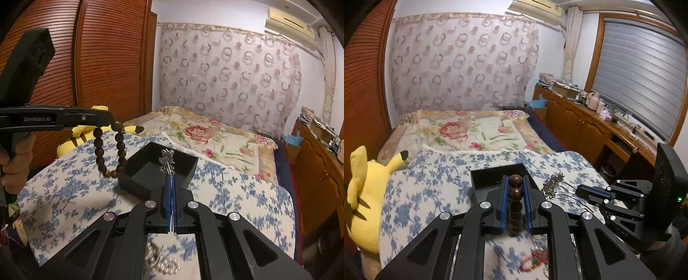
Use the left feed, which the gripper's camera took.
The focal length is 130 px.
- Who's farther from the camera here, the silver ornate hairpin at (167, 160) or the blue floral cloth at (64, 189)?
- The blue floral cloth sits farther back.
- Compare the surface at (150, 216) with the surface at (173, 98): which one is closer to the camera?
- The surface at (150, 216) is closer.
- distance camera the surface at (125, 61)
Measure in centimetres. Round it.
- Roughly 93 centimeters from the viewpoint.
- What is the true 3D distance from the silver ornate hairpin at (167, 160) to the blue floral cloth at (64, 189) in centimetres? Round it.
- Roughly 29 centimeters in a straight line.
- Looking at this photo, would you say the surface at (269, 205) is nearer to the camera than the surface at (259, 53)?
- Yep.
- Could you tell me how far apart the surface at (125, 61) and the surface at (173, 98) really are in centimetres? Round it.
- It's about 133 centimeters.
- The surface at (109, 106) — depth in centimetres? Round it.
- 98 centimeters, roughly.
